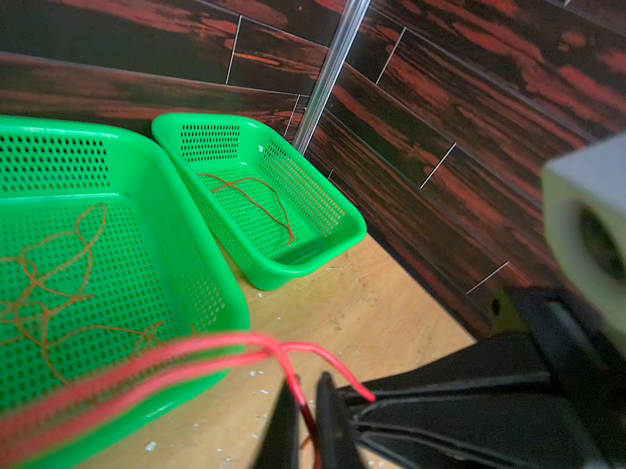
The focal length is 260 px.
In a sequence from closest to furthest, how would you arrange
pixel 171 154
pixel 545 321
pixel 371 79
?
pixel 545 321 < pixel 171 154 < pixel 371 79

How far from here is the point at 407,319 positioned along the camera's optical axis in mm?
527

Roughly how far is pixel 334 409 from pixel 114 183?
0.470 meters

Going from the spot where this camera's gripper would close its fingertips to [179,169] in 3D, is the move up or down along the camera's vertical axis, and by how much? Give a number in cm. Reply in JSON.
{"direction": "up", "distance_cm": 14.3}

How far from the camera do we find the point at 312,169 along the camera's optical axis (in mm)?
562

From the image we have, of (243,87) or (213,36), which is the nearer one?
(213,36)

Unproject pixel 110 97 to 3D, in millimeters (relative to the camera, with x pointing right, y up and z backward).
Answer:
(-311, 197, -399)

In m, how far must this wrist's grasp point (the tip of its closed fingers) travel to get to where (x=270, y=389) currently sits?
0.272

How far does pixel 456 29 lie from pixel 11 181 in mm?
740

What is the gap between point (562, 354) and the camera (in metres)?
0.094

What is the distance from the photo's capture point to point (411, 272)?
0.686 metres

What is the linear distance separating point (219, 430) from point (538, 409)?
29.7cm

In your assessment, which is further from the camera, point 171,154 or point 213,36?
point 213,36

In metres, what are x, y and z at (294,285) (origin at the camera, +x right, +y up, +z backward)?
(-0.031, -0.083, -0.458)

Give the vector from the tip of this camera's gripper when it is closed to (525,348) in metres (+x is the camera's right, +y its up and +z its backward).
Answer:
(0.081, 0.013, -0.005)

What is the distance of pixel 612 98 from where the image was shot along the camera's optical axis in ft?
1.350

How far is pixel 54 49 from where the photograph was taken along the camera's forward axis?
1.069ft

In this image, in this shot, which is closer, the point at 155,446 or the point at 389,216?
the point at 155,446

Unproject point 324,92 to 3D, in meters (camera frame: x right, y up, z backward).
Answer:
(0.031, 0.350, -0.703)

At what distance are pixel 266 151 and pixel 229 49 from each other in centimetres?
19.4

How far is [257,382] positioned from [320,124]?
2.097ft

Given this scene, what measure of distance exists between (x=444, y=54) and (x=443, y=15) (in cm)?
6.3

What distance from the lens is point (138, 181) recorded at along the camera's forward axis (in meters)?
0.402

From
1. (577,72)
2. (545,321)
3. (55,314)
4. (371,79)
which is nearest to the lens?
(545,321)

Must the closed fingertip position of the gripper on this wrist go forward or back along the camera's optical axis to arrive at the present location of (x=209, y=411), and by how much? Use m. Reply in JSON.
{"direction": "forward", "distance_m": 0.191}

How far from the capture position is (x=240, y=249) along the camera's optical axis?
0.352 metres

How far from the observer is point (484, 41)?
489 millimetres
